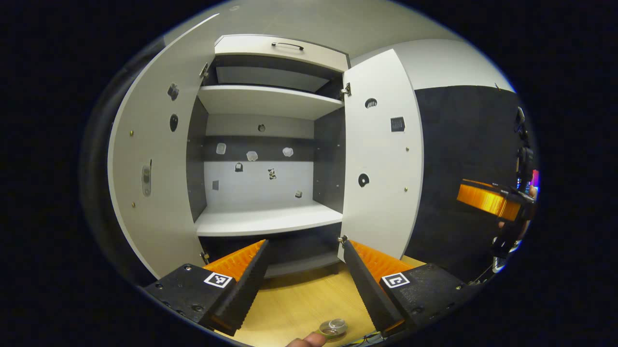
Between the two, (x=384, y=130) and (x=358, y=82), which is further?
(x=358, y=82)

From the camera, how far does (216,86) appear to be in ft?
1.009

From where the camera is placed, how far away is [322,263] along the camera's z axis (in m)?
0.464

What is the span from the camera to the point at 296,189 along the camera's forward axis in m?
0.703

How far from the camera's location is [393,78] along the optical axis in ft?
0.880

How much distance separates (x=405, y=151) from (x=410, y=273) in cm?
29.2

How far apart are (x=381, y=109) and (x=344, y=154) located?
21.0 cm

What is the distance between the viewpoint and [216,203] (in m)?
0.553

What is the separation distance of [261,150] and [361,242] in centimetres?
53.4

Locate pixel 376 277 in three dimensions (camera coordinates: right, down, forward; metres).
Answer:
(0.045, 0.076, 0.073)

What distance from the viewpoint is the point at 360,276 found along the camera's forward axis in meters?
0.085

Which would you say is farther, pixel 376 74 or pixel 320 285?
pixel 320 285

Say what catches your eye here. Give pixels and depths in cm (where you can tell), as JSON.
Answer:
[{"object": "round coaster", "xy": [335, 328]}, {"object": "cabinet shelves", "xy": [265, 219], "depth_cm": 45.6}]

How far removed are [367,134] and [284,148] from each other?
0.376m

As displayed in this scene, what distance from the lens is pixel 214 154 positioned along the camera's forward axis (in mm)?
526

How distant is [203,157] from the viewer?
0.486 m

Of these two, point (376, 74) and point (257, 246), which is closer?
point (257, 246)

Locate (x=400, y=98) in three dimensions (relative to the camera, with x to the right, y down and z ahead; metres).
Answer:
(0.213, -0.205, 0.268)
